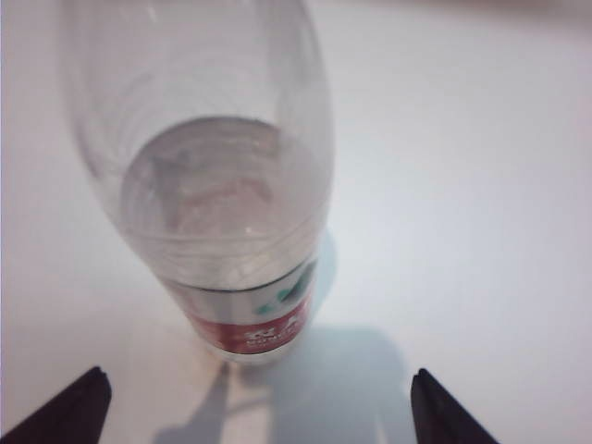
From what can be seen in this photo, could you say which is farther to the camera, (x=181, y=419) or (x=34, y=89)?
(x=34, y=89)

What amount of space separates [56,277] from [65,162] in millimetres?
81

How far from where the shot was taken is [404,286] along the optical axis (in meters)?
0.251

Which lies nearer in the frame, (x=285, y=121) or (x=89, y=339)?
(x=89, y=339)

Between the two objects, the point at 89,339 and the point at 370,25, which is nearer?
the point at 89,339

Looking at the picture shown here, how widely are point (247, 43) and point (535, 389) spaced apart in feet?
1.002

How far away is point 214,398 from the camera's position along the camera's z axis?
0.725 ft

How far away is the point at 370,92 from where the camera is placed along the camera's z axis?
1.037ft

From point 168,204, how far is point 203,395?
4.62 inches

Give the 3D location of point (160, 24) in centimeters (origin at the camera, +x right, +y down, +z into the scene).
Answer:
(-11.3, -15.8, 34.0)

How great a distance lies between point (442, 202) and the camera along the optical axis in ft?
0.909

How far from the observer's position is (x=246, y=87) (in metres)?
0.315

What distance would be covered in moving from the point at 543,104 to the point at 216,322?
0.299 m

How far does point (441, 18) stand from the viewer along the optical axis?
0.356m

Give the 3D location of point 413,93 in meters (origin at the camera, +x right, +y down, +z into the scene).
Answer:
(0.085, -0.095, 0.317)

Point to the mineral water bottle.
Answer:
(223,185)

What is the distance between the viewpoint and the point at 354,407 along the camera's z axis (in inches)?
8.71

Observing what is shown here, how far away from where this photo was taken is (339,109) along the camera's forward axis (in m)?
0.308
